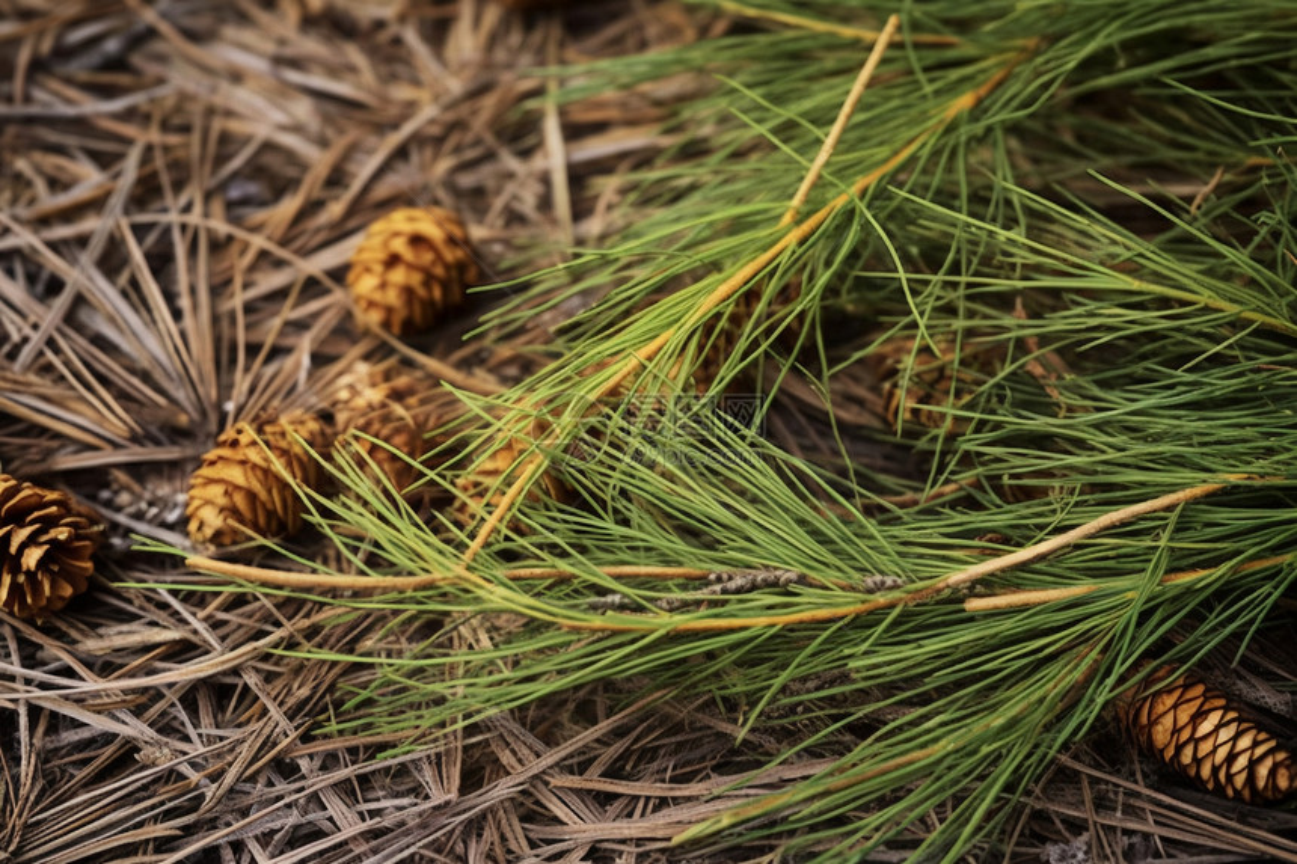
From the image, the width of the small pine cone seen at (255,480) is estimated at 0.028 meters.
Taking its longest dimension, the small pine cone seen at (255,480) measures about 0.040 meters.
